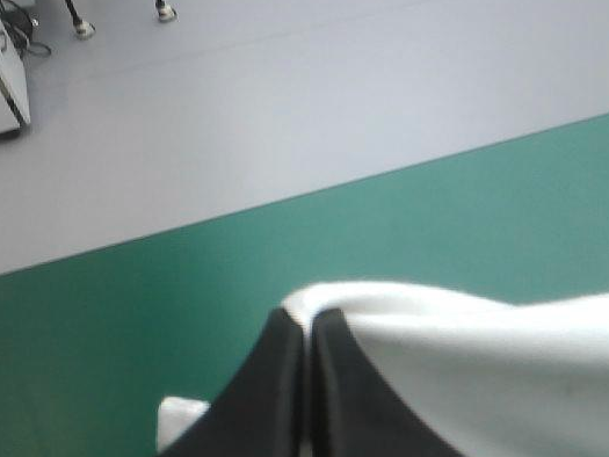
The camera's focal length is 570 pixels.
1. What's the distance from my viewpoint to the spot at pixel (69, 300)?
1) 24.8 inches
2) 16.3 inches
3) 10.7 inches
1) 24.8 inches
2. Say the depth of the spot at pixel (520, 208).
1) 26.3 inches
2) 14.1 inches
1) 26.3 inches
3. How much distance separates the camera from the spot at pixel (176, 157)?
1) 30.7 inches
2) 16.5 inches
1) 30.7 inches
4. I want to know how far the spot at pixel (210, 422) is from the camera.
1) 3.0 inches
2) 1.4 inches
1) 3.0 inches
5. How much distance separates the camera from the spot at pixel (114, 165)?
1) 30.9 inches
2) 18.6 inches
3) 11.2 inches
1) 30.9 inches
6. If I drew a straight line from the spot at pixel (176, 157) to the spot at pixel (210, 422), how long would it be?
1) 53.4 inches
2) 15.6 inches
3) 28.8 inches
4) 8.4 inches
3) 28.8 inches
